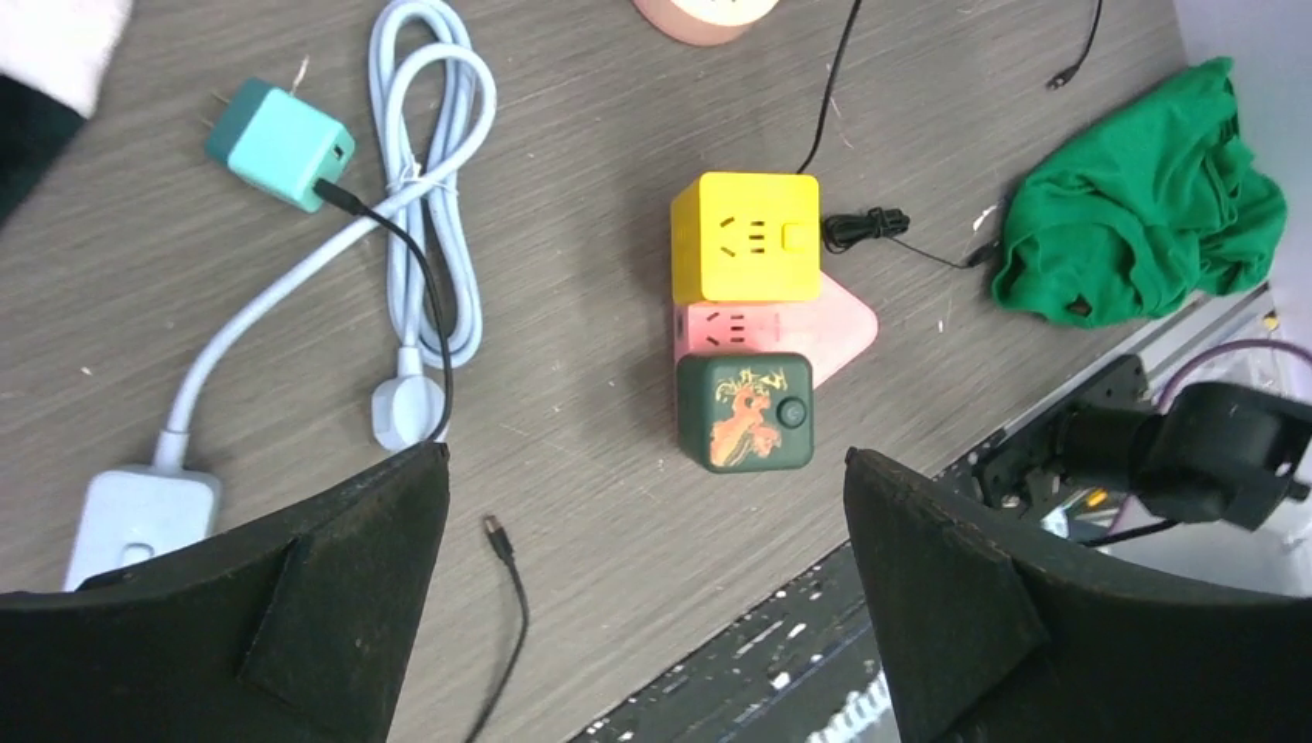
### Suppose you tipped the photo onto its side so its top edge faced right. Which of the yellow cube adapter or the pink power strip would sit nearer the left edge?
The pink power strip

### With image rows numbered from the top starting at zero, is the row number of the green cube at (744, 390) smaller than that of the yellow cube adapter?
No

